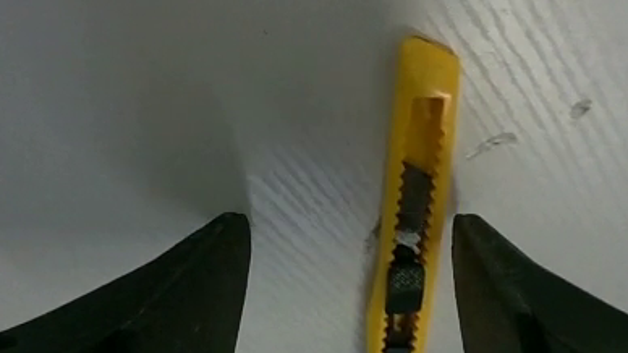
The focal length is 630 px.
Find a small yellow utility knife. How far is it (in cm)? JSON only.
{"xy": [418, 182], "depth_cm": 14.3}
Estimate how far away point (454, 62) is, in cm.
13.3
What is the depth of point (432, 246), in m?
0.152
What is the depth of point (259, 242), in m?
0.154
